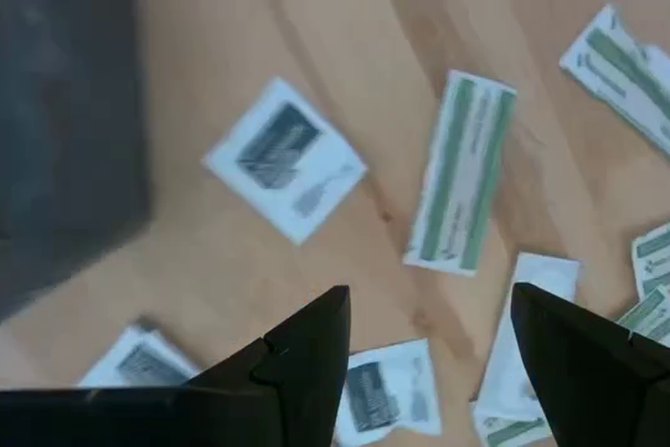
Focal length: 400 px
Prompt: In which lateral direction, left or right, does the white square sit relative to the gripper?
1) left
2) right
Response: 1

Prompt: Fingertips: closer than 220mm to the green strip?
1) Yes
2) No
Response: 1

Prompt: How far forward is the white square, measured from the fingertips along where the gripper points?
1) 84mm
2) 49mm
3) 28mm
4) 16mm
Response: 1

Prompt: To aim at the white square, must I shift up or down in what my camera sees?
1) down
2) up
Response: 2

